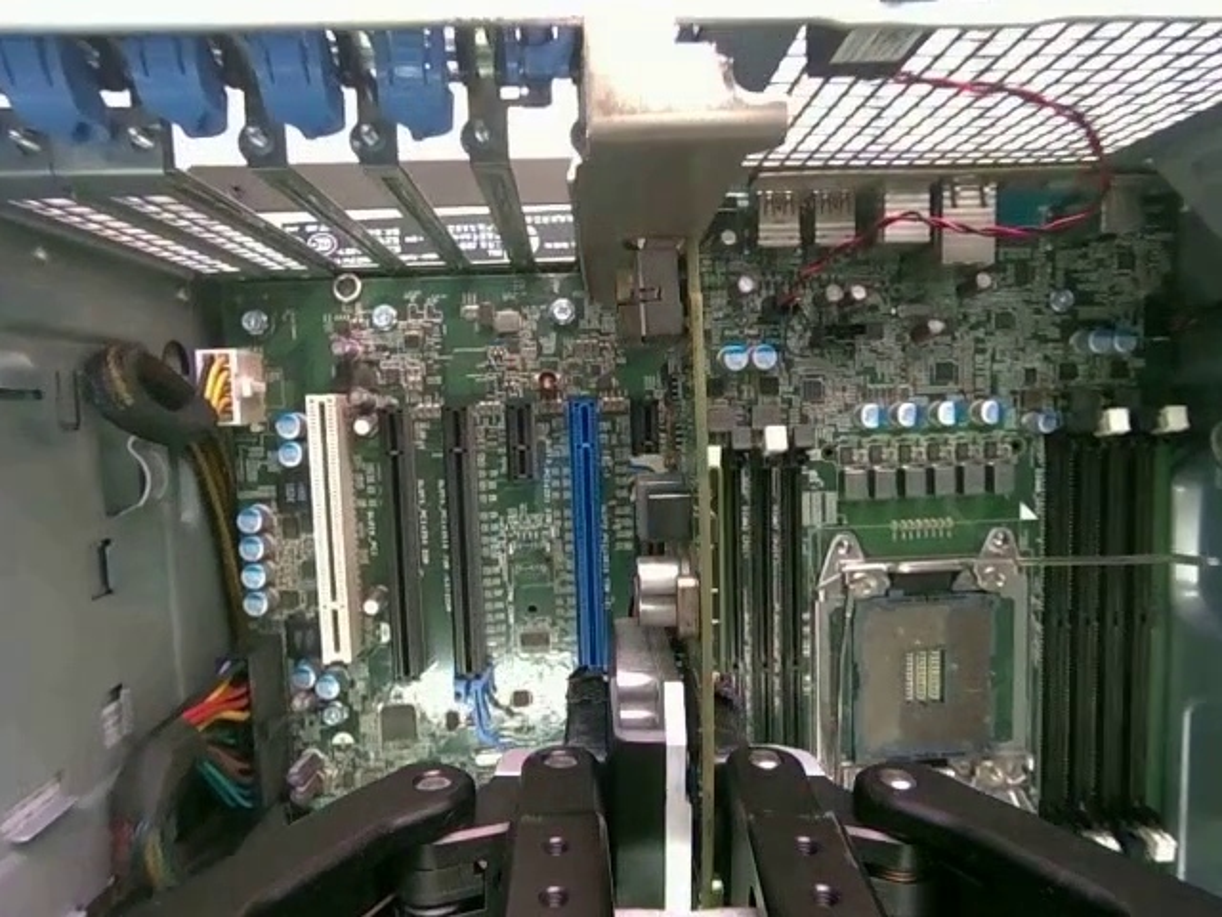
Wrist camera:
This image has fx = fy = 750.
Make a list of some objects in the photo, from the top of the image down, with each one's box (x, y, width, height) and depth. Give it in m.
blue plastic clip: [370, 27, 84, 114], 0.126 m
blue plastic clip: [495, 27, 82, 61], 0.128 m
blue plastic clip: [242, 31, 102, 108], 0.122 m
blue plastic clip: [120, 34, 107, 104], 0.122 m
blue plastic clip: [0, 36, 109, 107], 0.121 m
green motherboard: [218, 193, 958, 611], 0.246 m
white expansion slot: [306, 395, 57, 268], 0.236 m
blue expansion slot: [567, 397, 42, 272], 0.245 m
black memory slot: [443, 407, 44, 267], 0.242 m
black memory slot: [382, 409, 50, 271], 0.250 m
black memory slot: [1037, 434, 40, 386], 0.264 m
black memory slot: [1125, 437, 38, 371], 0.262 m
black memory slot: [1098, 439, 40, 375], 0.266 m
black memory slot: [1071, 441, 35, 369], 0.259 m
black memory slot: [716, 451, 29, 221], 0.252 m
black memory slot: [748, 453, 29, 288], 0.253 m
black memory slot: [775, 457, 33, 290], 0.255 m

